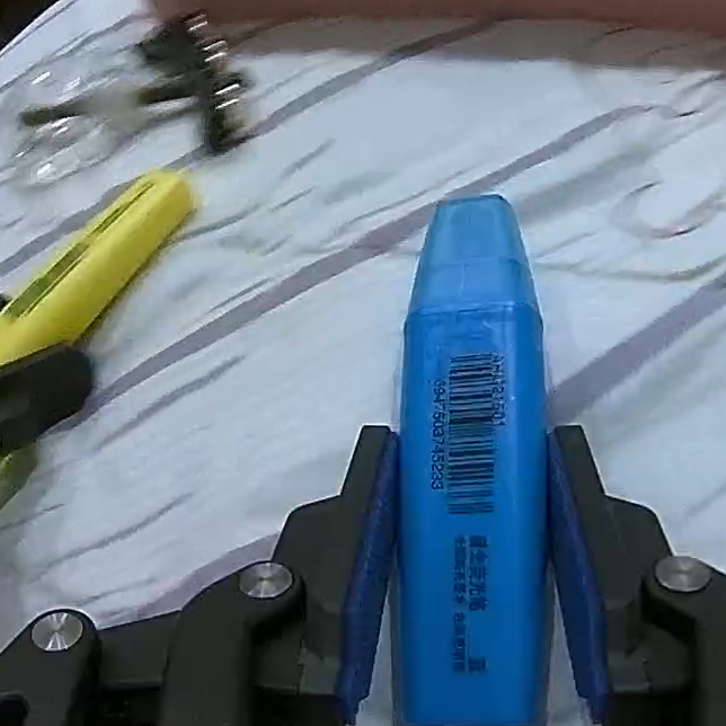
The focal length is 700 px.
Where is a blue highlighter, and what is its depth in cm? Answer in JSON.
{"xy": [472, 462], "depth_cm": 10.8}
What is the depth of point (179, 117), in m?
0.212
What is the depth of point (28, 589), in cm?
11.5
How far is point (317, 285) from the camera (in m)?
0.157
